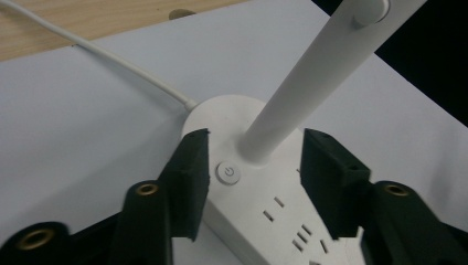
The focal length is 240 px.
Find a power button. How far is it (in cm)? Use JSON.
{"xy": [229, 172], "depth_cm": 15.1}
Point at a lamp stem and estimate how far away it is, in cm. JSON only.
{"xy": [287, 105], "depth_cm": 12.1}
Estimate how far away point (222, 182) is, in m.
0.15
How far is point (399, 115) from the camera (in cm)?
32.5
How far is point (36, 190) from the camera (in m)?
0.14
